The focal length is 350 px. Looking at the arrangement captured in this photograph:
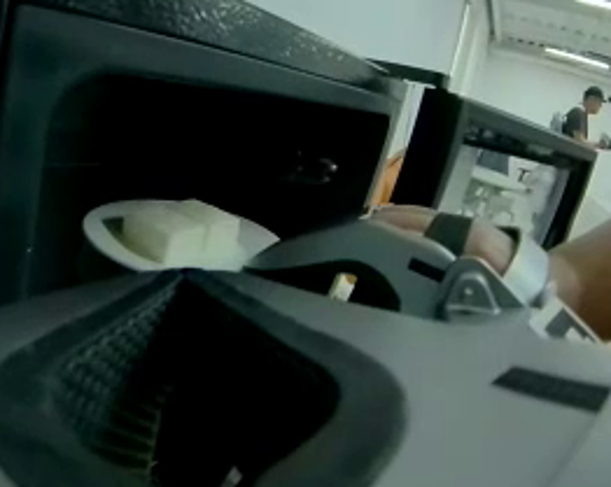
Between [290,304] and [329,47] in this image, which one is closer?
[290,304]

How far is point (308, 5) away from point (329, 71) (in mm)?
905

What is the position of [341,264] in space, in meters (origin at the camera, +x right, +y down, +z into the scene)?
(0.018, 0.011, 0.193)

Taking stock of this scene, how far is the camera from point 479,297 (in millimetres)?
160

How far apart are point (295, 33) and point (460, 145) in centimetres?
23.5

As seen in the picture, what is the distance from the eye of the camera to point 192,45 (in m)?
0.092

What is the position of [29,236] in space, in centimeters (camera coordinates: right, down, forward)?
(-7.9, 0.4, 8.6)

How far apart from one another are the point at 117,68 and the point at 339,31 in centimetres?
122.6

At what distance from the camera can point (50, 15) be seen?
51 mm

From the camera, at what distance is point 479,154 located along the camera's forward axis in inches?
15.04

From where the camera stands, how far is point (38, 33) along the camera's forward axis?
0.168ft

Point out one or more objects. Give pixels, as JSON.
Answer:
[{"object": "plate", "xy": [127, 236]}]

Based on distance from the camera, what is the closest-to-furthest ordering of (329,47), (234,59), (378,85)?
(234,59) < (329,47) < (378,85)

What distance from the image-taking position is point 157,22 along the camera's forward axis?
7.7 cm

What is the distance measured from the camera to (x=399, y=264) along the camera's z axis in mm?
180

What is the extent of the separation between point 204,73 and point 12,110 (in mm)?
64

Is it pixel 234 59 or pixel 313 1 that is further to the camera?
pixel 313 1

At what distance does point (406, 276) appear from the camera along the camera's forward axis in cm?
17.9
